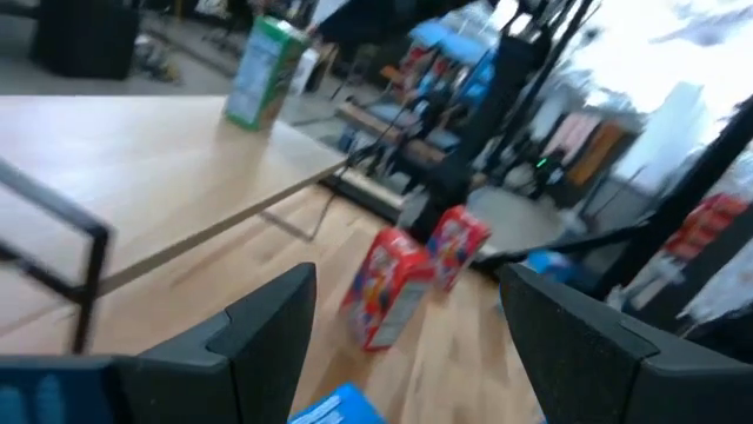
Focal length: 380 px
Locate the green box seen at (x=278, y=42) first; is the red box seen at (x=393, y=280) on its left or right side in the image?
Right
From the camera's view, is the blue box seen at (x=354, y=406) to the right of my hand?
Nope
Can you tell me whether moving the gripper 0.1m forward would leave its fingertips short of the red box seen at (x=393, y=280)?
Yep
